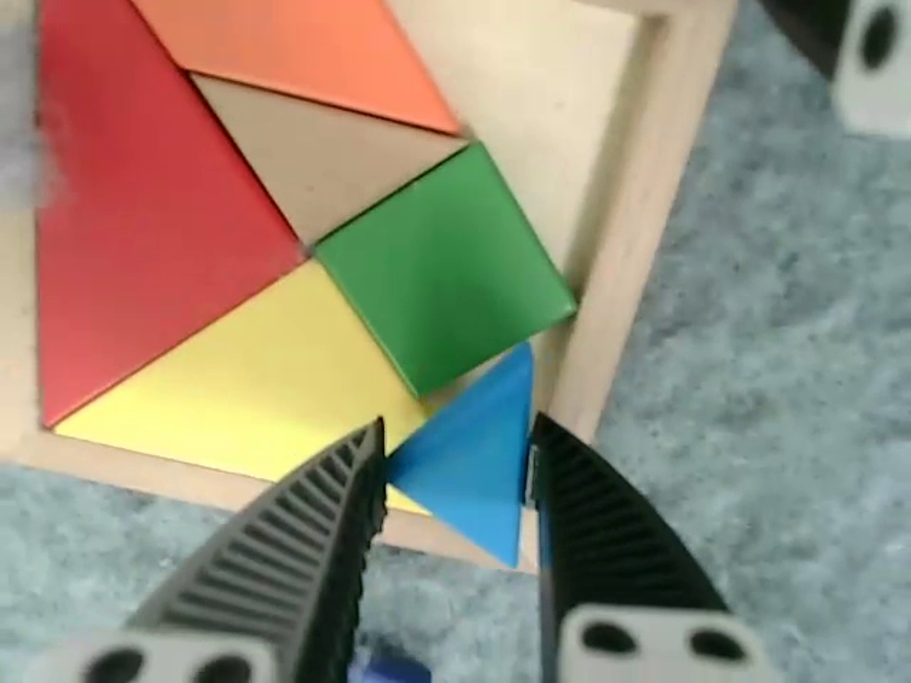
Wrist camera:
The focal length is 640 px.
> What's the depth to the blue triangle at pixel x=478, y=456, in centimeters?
11.3
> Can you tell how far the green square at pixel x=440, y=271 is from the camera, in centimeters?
11.7
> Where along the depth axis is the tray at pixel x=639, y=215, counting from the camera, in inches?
4.4
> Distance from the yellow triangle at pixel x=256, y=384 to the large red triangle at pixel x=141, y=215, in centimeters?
3.7
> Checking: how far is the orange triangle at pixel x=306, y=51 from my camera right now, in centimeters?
10.5
